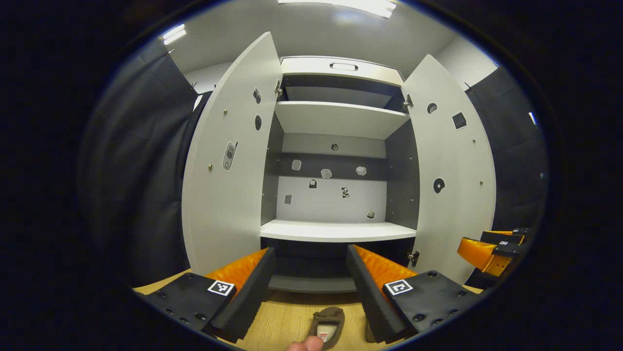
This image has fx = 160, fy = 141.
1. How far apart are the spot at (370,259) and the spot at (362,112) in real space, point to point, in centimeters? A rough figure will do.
58 cm
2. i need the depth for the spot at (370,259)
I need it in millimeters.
114 mm
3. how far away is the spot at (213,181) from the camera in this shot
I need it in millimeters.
208 mm
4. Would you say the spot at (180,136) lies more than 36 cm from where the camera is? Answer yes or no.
yes
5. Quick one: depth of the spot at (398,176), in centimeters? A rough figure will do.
62 cm
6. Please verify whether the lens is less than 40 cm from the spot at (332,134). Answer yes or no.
no
